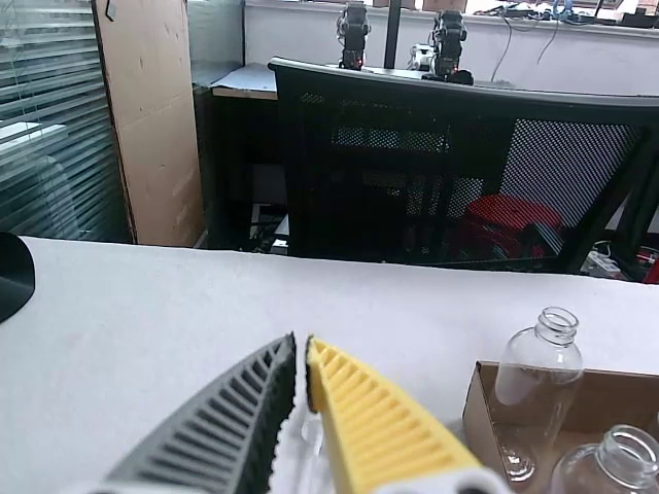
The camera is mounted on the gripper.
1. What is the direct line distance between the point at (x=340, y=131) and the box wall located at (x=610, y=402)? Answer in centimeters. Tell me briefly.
50.7 cm
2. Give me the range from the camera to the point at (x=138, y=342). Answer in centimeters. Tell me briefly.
43.0 cm from the camera.
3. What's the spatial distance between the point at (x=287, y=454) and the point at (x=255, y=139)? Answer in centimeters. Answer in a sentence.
The distance is about 176.0 cm.
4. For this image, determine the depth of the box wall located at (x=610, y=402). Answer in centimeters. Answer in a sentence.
Its depth is about 34.5 cm.
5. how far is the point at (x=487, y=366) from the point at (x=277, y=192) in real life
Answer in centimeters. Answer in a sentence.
The distance is about 181.8 cm.
